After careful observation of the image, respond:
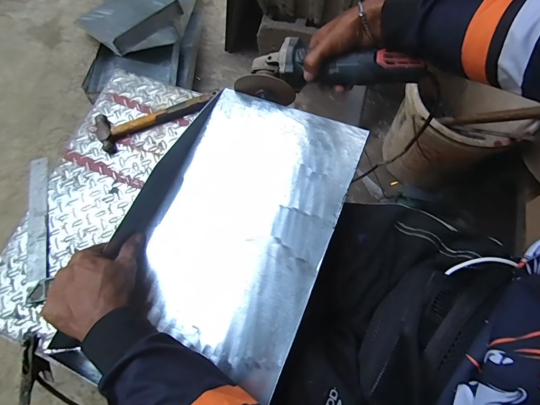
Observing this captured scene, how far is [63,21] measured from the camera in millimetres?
1295

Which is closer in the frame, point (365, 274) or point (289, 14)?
point (365, 274)

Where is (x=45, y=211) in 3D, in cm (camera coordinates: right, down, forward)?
(-51.8, 2.2, 72.9)

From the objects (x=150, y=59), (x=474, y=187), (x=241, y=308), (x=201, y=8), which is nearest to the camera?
(x=241, y=308)

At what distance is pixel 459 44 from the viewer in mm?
380

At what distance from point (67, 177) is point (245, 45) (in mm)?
793

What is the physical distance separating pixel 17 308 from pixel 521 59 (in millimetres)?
943

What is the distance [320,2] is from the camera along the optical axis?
2.944 ft

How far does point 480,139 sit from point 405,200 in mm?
329

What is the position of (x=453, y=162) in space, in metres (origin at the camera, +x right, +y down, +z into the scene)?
(0.476, -0.103, 0.818)

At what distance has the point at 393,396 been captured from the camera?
32.6 centimetres

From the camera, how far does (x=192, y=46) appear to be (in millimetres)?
1174

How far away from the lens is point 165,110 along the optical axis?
782mm

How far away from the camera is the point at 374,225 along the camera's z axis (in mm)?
439

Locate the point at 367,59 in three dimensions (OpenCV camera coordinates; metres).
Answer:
(0.146, -0.215, 0.472)

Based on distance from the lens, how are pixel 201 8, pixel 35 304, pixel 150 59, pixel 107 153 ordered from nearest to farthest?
pixel 35 304
pixel 107 153
pixel 150 59
pixel 201 8

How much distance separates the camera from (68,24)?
4.246 feet

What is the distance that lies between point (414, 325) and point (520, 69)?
0.295 metres

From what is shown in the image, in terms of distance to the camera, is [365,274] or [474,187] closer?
[365,274]

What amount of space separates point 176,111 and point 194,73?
0.440 m

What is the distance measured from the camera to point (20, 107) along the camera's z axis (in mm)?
1191

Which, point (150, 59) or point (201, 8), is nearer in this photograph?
point (150, 59)

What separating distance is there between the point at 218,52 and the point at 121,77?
498 mm
